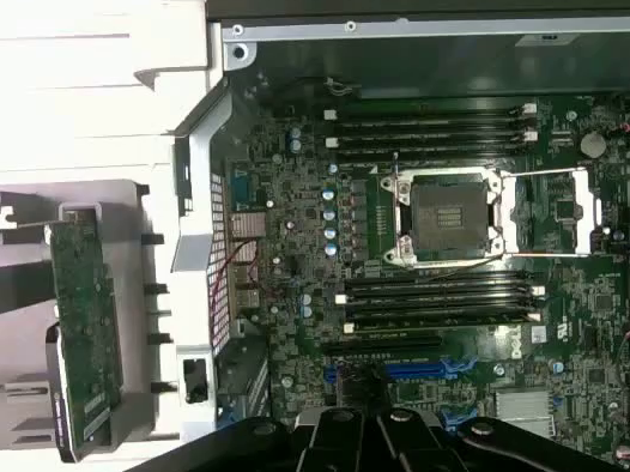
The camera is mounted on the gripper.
estimated depth of point (61, 92) (cm):
38
distance camera to point (5, 13) (cm):
38
farther target (point (28, 118), point (222, 367)):
point (28, 118)
true distance point (222, 367) to point (61, 92) (cm):
26
distance camera to point (141, 458) (cm):
38
farther object (point (232, 73) | point (171, 435)):
point (171, 435)
estimated 3D distance, point (141, 458) to point (171, 435) (cm):
3
d(point (5, 13), point (28, 118)) (cm):
8
